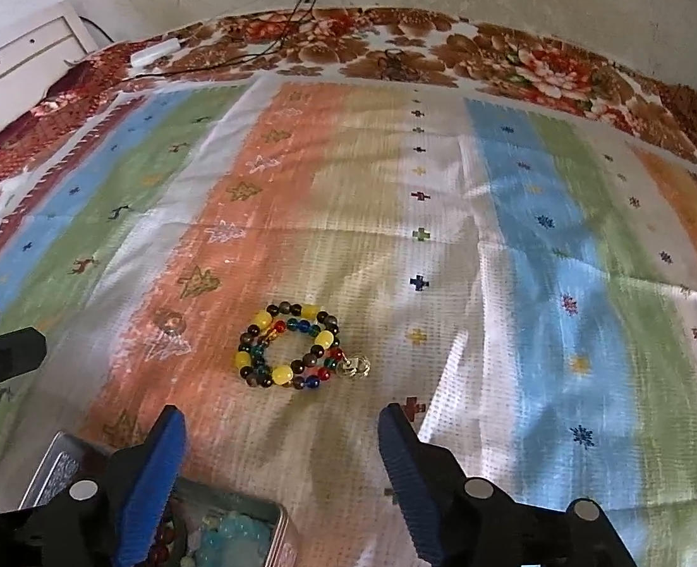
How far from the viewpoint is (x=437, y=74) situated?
67.4 cm

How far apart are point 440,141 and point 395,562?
1.548 ft

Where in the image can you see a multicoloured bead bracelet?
(290, 353)

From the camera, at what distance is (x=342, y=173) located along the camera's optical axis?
0.432 m

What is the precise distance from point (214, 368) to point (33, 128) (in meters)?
0.838

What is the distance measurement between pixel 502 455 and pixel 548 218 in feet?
0.889

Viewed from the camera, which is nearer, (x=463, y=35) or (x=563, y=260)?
(x=563, y=260)

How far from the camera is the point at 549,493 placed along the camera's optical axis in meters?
0.203

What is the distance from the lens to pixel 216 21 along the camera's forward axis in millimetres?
861

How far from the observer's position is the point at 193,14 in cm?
86.6

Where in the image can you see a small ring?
[171, 322]

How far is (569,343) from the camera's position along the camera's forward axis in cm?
28.0

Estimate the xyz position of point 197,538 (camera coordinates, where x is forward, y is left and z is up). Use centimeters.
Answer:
(17.7, 8.3, -14.8)

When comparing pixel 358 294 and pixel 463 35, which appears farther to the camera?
pixel 463 35

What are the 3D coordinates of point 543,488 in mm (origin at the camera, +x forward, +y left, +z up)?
(206, -134, -128)

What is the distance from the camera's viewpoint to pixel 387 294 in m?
0.313

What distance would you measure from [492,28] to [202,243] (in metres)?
0.853

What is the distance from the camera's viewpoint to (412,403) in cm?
24.7

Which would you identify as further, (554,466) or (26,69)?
(26,69)
